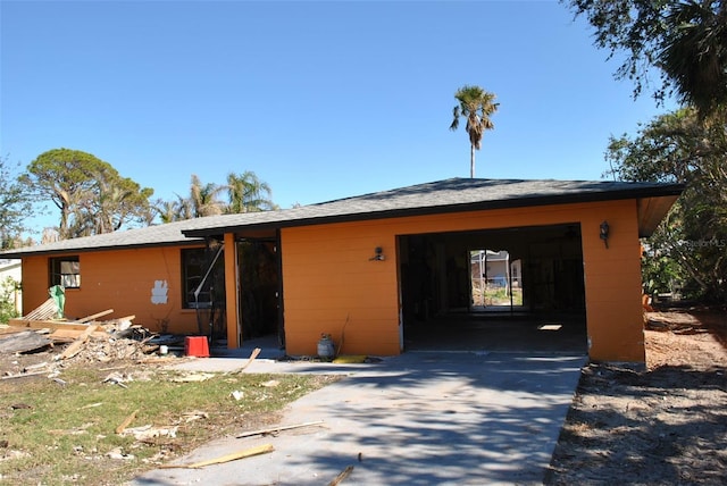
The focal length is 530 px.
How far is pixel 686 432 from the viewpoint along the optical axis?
199 inches

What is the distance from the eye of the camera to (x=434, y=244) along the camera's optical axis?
20156 millimetres

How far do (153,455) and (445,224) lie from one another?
6.24 metres

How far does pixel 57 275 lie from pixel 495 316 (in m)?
14.3

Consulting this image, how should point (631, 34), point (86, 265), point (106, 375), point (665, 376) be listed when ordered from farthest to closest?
point (86, 265) > point (631, 34) > point (106, 375) > point (665, 376)

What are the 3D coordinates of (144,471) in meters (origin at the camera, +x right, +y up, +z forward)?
(-1.88, -1.96, 4.55)

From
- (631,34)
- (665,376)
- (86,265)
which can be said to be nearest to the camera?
(665,376)

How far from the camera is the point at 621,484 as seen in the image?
3.91 metres

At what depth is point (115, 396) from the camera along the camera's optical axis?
24.4ft

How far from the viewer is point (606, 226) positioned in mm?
8461

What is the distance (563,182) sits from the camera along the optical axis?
1030 centimetres

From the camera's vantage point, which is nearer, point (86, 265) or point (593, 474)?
point (593, 474)

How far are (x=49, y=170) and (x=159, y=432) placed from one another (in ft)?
127

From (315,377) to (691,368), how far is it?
584 centimetres

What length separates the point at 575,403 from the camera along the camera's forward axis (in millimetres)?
6211

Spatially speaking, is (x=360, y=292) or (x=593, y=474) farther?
(x=360, y=292)

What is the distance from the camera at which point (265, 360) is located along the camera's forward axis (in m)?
10.3

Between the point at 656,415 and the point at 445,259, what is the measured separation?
1573 cm

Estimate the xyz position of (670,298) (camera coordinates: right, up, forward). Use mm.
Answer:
(13769, -2469, 23797)

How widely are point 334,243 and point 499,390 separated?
4730 mm

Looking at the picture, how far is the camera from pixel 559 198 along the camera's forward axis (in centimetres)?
845

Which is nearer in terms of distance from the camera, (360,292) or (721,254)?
(360,292)

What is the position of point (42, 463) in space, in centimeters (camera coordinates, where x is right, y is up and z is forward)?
(-289, -199, 478)
